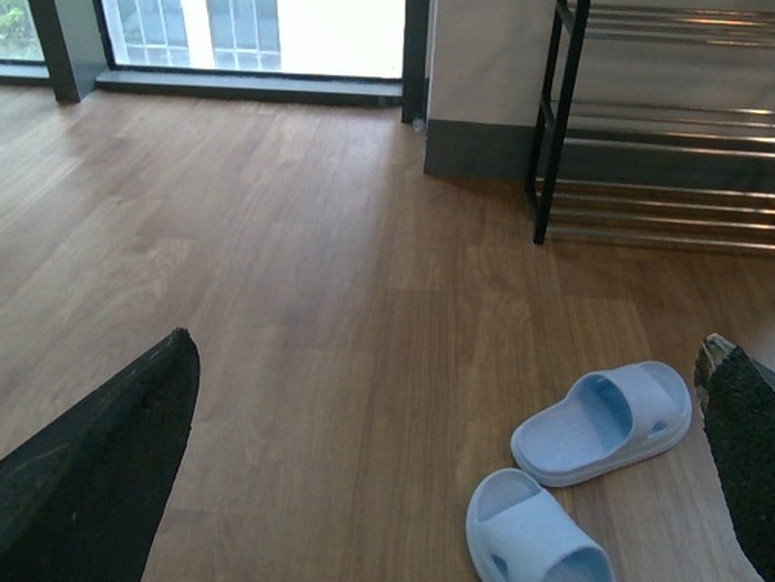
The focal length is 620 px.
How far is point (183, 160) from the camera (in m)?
1.246
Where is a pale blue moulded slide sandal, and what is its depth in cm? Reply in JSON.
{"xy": [620, 416], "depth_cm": 68.4}
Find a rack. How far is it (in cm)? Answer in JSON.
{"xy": [695, 217], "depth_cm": 109.0}
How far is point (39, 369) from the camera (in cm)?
76.4
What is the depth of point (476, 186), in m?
1.175
